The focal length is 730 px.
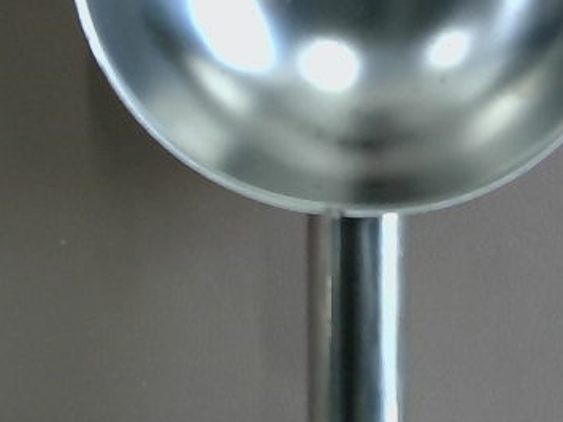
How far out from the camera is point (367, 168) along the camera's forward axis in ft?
0.43

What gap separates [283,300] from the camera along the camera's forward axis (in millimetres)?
185

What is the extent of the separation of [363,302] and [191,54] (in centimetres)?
5.5

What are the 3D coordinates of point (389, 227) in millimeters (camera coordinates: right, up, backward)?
(20, -3, -133)

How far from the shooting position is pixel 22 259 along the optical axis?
18.3 cm

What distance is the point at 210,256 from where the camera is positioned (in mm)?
182

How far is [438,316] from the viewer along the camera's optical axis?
18.5 centimetres

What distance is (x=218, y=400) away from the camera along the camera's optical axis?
19.4 centimetres

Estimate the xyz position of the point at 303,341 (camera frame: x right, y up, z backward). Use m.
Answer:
(0.006, -0.033, -0.188)

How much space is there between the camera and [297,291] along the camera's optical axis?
0.604ft

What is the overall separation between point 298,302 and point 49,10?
0.09 metres

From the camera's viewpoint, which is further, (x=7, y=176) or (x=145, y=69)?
(x=7, y=176)

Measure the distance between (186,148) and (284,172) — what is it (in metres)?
0.02

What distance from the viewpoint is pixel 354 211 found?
12.7cm

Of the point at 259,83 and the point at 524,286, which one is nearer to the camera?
the point at 259,83

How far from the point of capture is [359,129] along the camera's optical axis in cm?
13.5

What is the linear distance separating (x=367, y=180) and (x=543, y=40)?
42 millimetres

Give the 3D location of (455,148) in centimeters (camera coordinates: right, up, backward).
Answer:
(3.2, 1.1, -13.3)

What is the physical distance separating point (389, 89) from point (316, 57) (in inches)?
0.60

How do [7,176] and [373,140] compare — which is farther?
[7,176]
